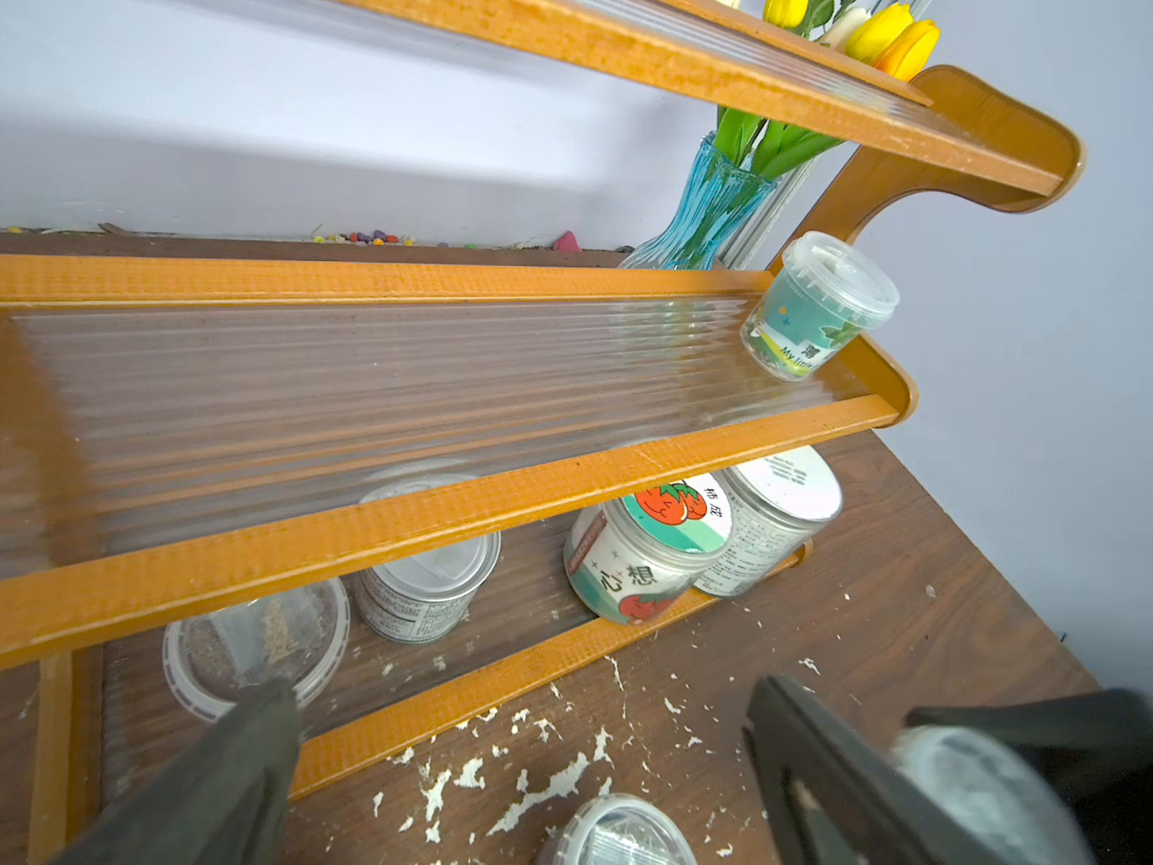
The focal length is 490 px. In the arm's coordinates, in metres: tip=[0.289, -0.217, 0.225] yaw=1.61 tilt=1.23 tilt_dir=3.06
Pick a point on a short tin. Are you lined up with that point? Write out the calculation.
Short tin: at (431, 591)
Spot straight below the gripper: (385, 824)
Error right in the picture ≈ -0.001 m
Error up in the picture ≈ 0.081 m
Picture right, in the arm's axes = (cos(yaw), sin(yaw)) = (cos(1.61), sin(1.61)) = (-0.039, 0.999)
Picture up, in the arm's axes = (-sin(yaw), cos(yaw)) = (-0.999, -0.039)
Move = error right * picture right + error up * picture up = -0.001 * (-0.039, 0.999) + 0.081 * (-0.999, -0.039) = (-0.081, -0.004) m
Goal = tip + move = (0.289, -0.217) + (-0.081, -0.004) = (0.208, -0.221) m
Distance to move = sqrt((-0.081)^2 + (-0.004)^2) = 0.081 m
Lined up (within 0.02 m)? 0.081 >= 0.02, so no
